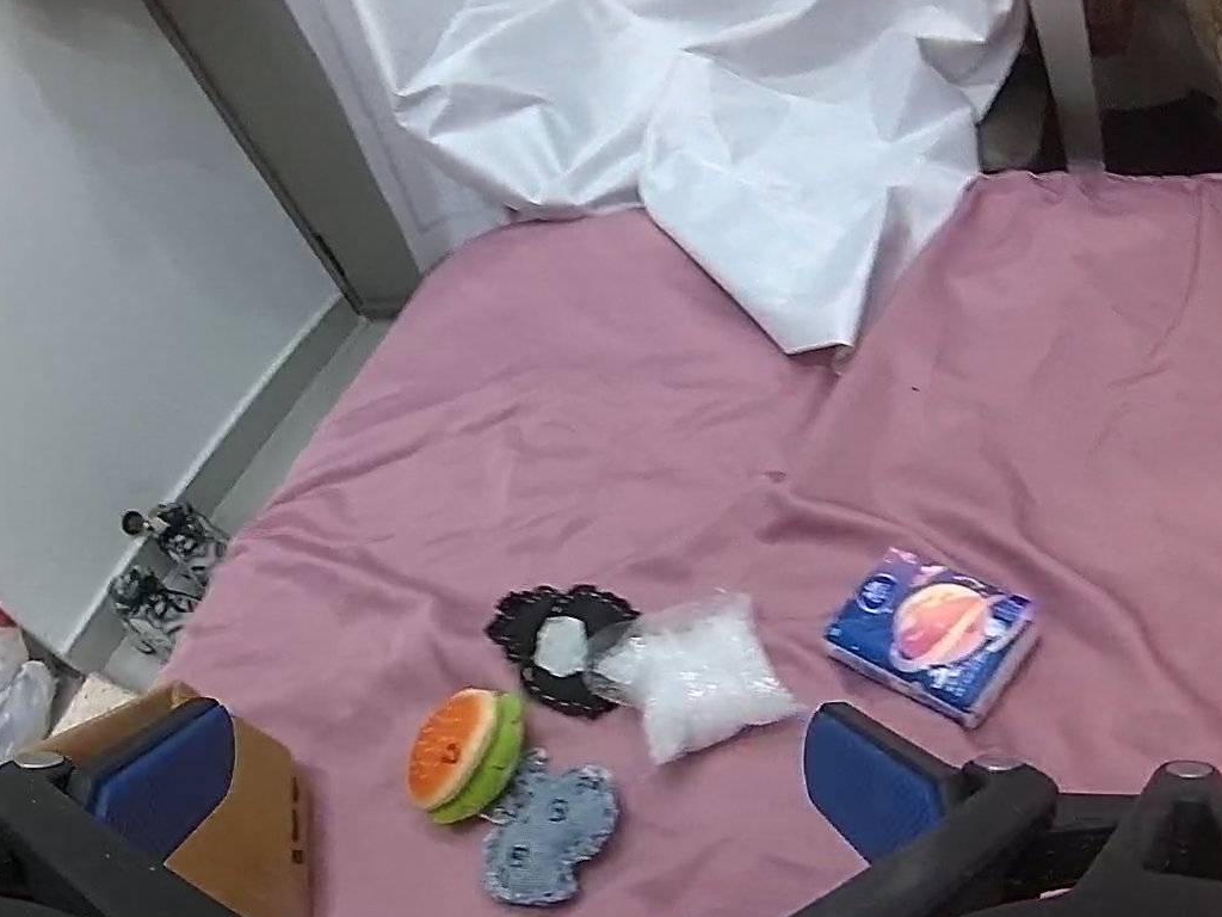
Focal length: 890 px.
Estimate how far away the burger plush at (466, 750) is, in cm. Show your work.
Actual size ≈ 6.2 cm
Opposite edges: (433, 821), (494, 692)
Apparent size = √((494 - 433)² + (821 - 692)²) = 143 px
Depth = focal length · actual size / apparent size = 890 · 6.2 / 143 = 38.6 cm
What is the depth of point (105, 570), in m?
1.45
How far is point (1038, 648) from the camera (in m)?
0.29
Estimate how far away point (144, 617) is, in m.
1.29
